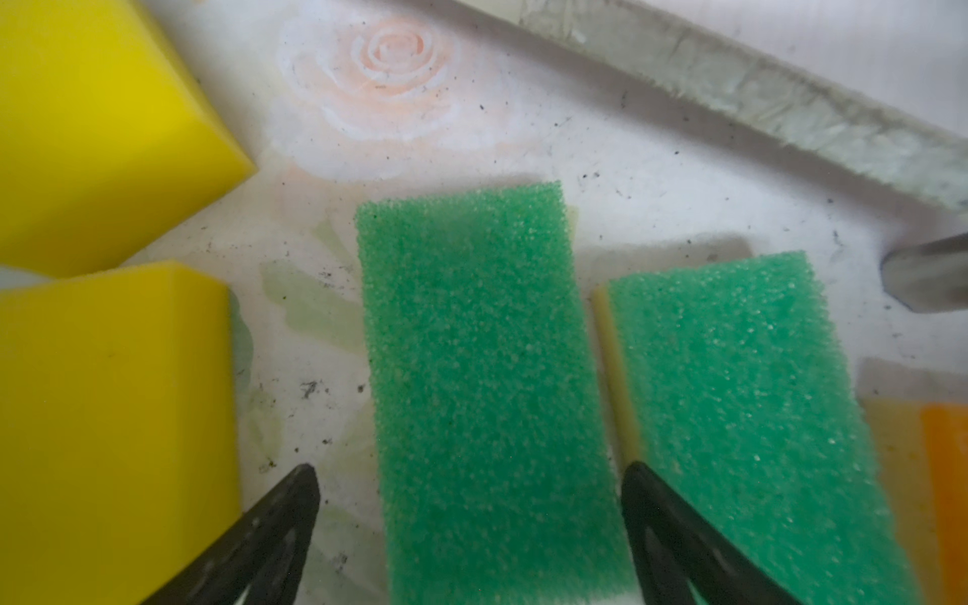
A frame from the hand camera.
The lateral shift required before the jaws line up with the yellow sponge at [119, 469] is 0.088 metres left.
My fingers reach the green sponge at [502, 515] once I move 0.009 metres right, 0.004 metres down and 0.005 metres back.
